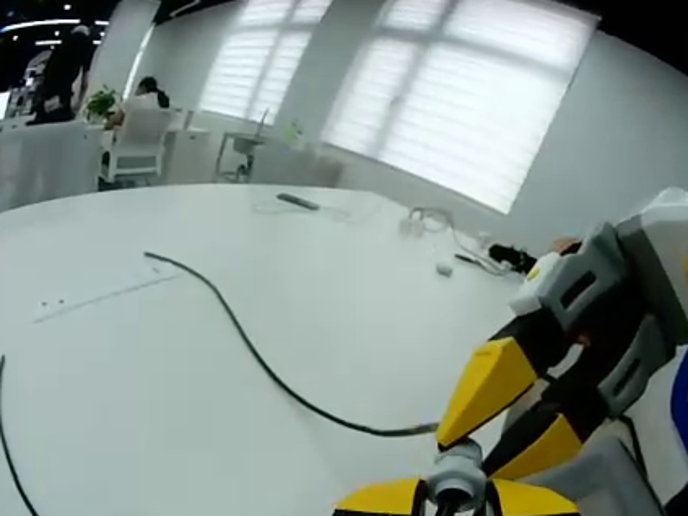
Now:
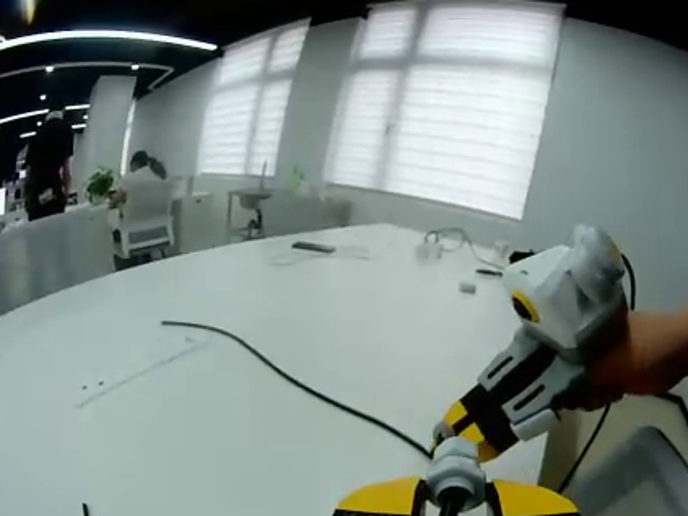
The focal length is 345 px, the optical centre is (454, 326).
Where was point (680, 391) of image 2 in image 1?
[633, 413]
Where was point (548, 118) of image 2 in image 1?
[557, 122]
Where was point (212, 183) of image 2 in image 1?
[210, 121]
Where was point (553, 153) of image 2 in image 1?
[554, 157]
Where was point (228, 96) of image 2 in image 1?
[246, 38]
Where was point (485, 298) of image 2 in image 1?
[460, 284]
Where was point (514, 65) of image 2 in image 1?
[535, 64]
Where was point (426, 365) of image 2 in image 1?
[392, 338]
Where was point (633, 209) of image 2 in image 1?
hidden
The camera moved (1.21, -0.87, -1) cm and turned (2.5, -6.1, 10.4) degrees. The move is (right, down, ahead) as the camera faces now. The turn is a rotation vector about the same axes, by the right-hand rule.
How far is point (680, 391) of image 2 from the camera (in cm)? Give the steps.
In image 1: (633, 413)
Lens distortion: too large to triangulate
Depth ≈ 225.7 cm
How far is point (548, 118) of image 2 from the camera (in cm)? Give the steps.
In image 1: (557, 122)
Lens distortion: too large to triangulate
Depth ≈ 198.6 cm
